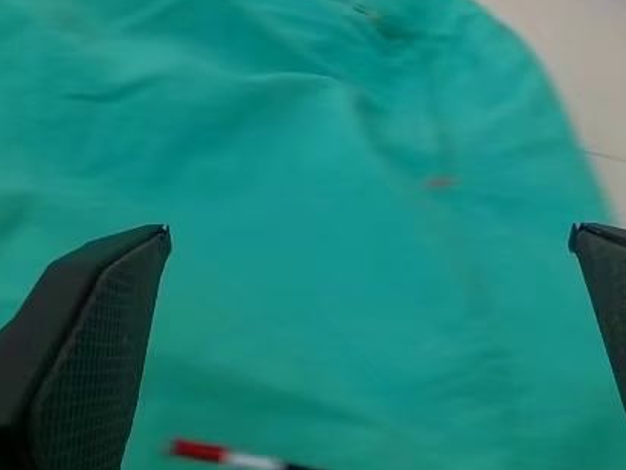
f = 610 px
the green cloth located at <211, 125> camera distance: 20.3 cm
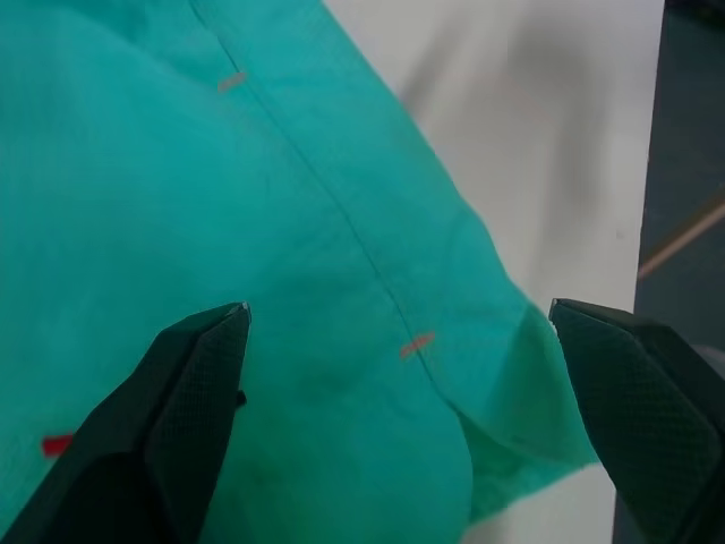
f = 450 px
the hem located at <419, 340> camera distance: 11.2 cm
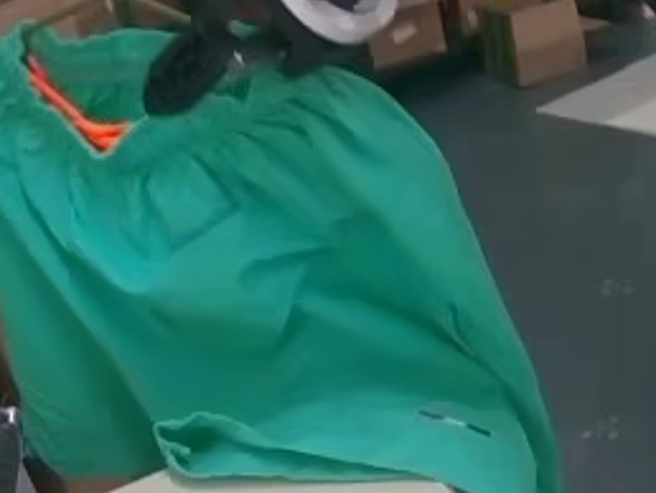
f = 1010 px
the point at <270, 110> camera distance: 47.7 cm
